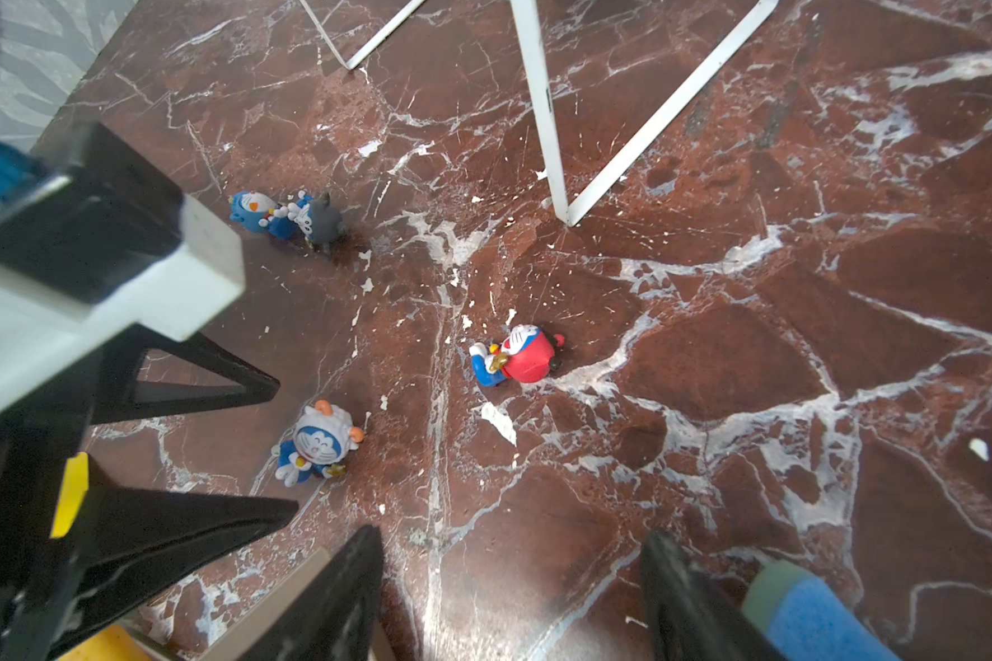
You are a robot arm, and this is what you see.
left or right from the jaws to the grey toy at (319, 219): Left.
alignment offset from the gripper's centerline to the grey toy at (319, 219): Left by 12.7 centimetres, then up by 3.1 centimetres.
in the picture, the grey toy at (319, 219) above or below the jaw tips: Above.
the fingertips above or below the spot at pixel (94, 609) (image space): Above.
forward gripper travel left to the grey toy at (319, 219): 21.0 centimetres.
